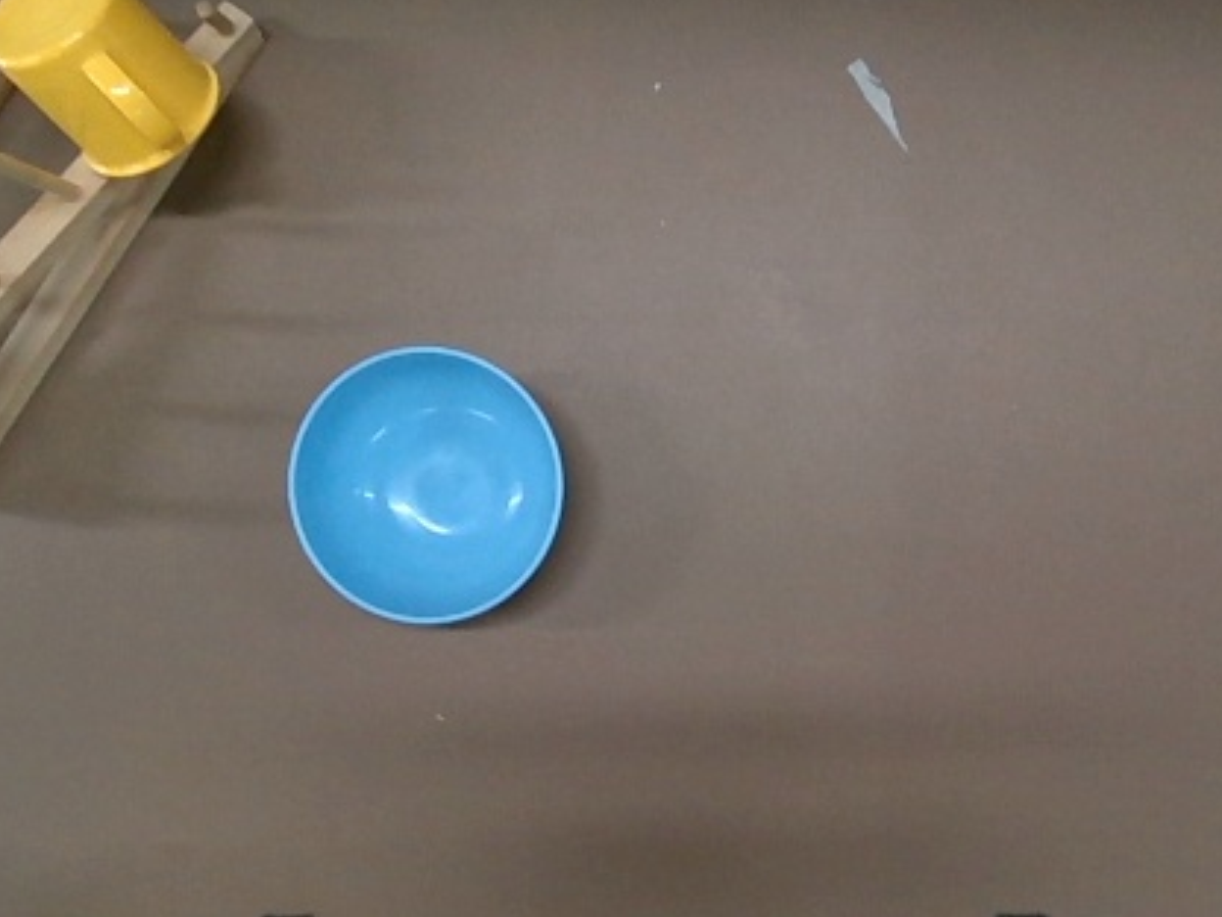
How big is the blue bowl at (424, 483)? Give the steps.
Physical size: about 13.5 cm
Edges: (425, 348), (425, 621)
Apparent size = 621 - 348 = 273 px
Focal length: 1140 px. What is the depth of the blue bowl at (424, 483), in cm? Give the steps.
Distance = focal length * physical size / apparent size = 1140 * 13.5 / 273 = 56.4 cm
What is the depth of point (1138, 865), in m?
0.59
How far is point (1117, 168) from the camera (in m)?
0.58
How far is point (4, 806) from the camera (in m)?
0.61
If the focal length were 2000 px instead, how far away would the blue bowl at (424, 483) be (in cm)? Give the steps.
Distance = focal length * physical size / apparent size = 2000 * 13.5 / 273 = 98.9 cm
